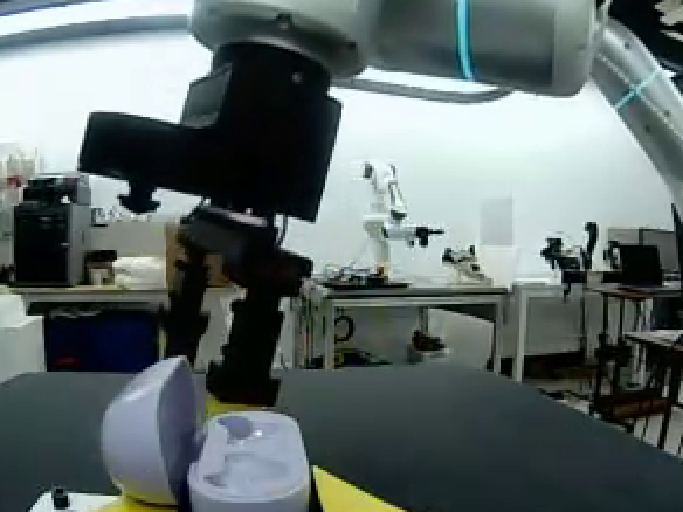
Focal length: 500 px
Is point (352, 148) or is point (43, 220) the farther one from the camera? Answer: Point (352, 148).
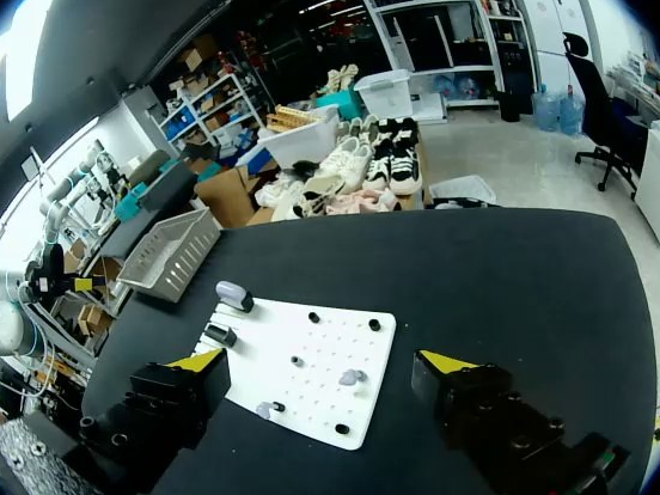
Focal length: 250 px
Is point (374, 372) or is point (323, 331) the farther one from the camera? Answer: Point (323, 331).
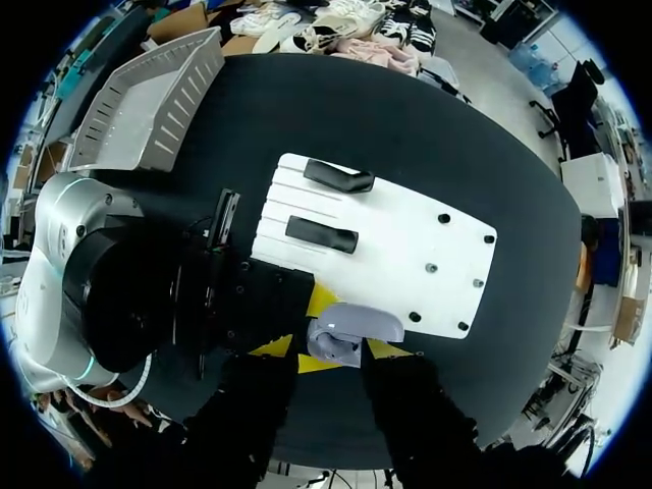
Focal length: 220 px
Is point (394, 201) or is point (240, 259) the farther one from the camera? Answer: Point (394, 201).
